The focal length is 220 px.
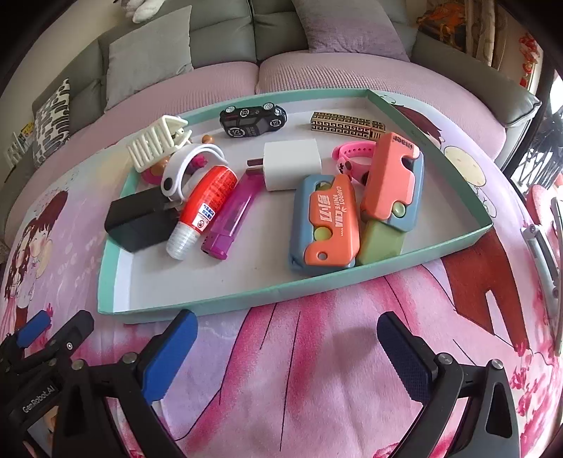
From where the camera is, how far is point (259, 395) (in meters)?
0.102

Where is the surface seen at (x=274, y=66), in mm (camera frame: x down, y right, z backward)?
(-509, -30, -447)

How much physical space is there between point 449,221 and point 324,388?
15.6 cm

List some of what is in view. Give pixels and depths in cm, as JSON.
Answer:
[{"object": "black box", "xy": [137, 218], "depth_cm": 12.6}, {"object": "teal-rimmed tray", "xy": [352, 278], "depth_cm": 11.7}, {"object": "gold bar", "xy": [347, 127], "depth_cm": 19.4}, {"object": "red glue bottle", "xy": [204, 208], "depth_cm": 14.2}, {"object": "purple lighter", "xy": [232, 218], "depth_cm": 14.8}, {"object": "white charger", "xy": [291, 163], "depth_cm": 14.7}]

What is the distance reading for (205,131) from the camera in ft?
0.760

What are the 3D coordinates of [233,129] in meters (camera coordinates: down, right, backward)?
(-0.128, -0.056, -0.204)

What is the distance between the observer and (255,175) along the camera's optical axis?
165mm

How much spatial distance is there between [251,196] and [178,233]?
2.38 inches

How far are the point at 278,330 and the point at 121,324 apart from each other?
0.414 ft

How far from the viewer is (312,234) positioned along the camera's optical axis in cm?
12.5

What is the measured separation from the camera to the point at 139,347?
11.8cm

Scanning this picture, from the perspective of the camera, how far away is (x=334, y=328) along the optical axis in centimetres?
11.8

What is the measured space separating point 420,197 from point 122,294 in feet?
0.770

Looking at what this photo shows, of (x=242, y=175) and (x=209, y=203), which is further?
(x=242, y=175)

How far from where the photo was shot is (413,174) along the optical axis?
0.407ft

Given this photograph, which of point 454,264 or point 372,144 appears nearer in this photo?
point 454,264

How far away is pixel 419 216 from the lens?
14.5 centimetres

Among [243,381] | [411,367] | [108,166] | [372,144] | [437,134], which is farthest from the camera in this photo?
[108,166]
